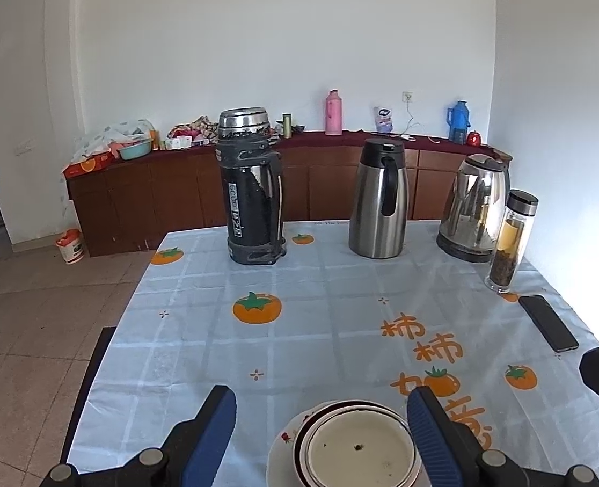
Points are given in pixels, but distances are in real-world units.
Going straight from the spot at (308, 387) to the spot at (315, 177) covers 81.6 inches.
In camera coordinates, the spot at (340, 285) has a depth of 25.5 inches.
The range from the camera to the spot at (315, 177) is 93.9 inches.
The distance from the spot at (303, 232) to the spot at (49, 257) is 126.2 inches.
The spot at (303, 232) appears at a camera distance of 33.8 inches.
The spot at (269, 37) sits 89.9 inches from the camera.
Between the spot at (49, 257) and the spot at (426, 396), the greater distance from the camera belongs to the spot at (49, 257).
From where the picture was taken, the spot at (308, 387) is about 16.9 inches away.
